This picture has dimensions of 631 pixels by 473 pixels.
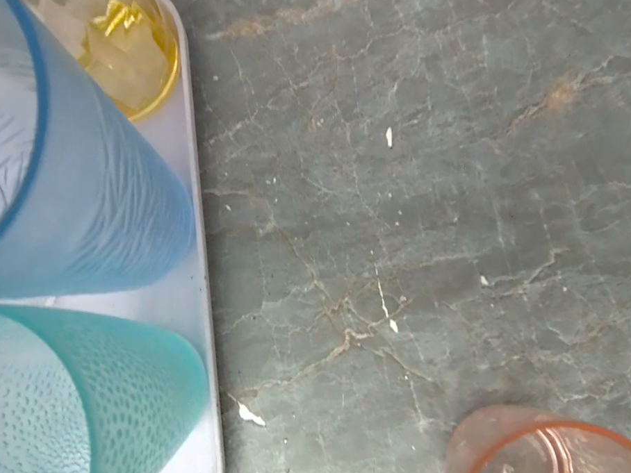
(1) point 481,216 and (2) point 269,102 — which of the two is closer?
(1) point 481,216

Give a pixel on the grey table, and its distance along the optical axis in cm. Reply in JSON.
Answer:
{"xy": [609, 153], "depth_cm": 22.6}

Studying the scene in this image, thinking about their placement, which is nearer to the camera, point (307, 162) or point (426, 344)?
point (426, 344)

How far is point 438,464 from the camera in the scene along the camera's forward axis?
216 mm

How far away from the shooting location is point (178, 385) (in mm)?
184

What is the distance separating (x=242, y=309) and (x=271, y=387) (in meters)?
0.040

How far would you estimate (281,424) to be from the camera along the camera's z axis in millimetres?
228

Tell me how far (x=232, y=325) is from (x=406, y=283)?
0.091m

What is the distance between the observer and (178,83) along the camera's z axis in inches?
10.10

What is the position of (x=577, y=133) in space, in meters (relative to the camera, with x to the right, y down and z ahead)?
(0.128, -0.046, 0.229)

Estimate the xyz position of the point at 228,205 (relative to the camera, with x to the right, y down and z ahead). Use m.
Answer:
(-0.045, -0.014, 0.247)

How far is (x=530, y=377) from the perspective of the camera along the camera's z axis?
216 millimetres

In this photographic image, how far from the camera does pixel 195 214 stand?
23.4 centimetres

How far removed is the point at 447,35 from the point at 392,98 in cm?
4.0

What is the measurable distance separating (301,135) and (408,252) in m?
0.079

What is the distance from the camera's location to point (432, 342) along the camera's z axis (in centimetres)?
22.4

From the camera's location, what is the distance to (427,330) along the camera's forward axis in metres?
0.226

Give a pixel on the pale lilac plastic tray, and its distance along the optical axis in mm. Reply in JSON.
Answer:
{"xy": [201, 297], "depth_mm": 235}

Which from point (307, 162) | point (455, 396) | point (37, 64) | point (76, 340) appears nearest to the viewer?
point (37, 64)
